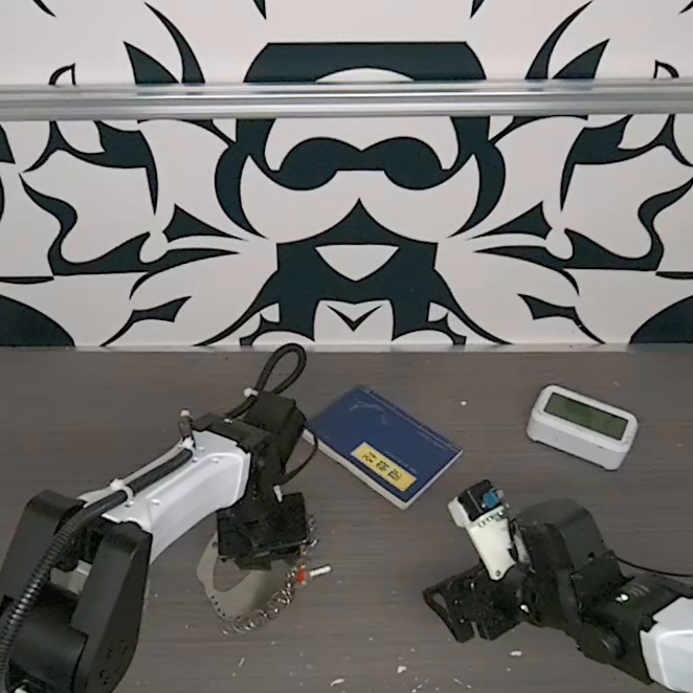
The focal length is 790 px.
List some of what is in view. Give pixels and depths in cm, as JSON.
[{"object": "white digital clock", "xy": [602, 433], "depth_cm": 107.0}]
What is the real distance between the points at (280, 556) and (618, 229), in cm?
67.4
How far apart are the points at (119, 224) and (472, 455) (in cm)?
58.7
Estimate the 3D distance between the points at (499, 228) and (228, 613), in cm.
63.8
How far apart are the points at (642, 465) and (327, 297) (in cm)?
51.4
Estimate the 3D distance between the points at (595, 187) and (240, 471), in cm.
67.8
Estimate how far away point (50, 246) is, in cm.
112.4
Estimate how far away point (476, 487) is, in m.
0.789
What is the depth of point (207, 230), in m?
1.112
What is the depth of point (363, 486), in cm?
106.9
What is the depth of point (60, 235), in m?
1.110
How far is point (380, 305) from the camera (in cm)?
121.5
